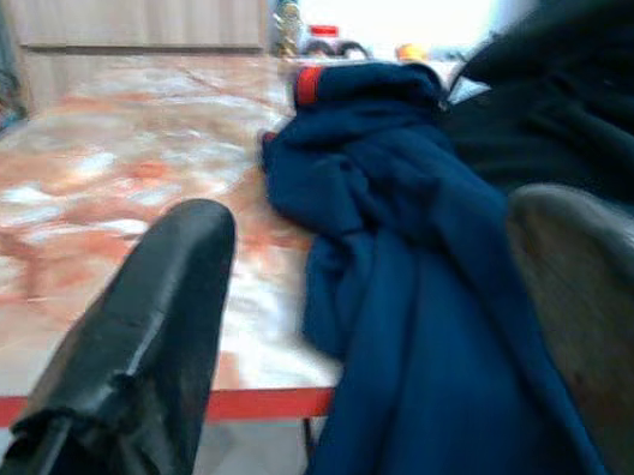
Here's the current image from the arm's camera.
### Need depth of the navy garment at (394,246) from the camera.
0.262 m.

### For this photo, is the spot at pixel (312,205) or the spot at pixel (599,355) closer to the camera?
The spot at pixel (599,355).

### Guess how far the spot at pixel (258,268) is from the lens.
0.285 m.

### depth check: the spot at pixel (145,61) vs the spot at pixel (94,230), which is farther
The spot at pixel (145,61).

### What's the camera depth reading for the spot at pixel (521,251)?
0.095 m.

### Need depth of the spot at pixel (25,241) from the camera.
0.301 m.

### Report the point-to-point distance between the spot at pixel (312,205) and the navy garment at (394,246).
0.066 m.

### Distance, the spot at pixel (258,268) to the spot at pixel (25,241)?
0.154 m.

